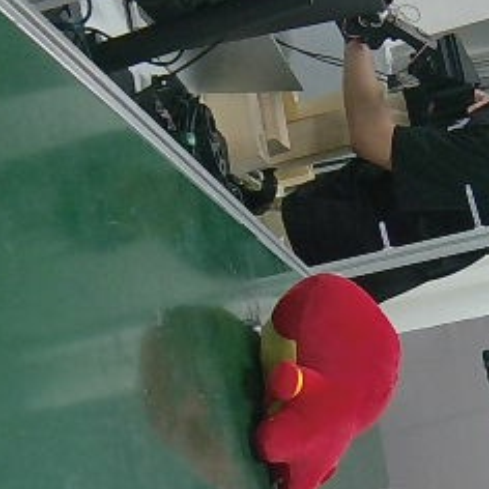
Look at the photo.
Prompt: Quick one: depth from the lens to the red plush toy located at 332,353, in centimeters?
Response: approximately 77.3 cm

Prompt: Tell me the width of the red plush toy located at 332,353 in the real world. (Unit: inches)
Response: approximately 4.5 in

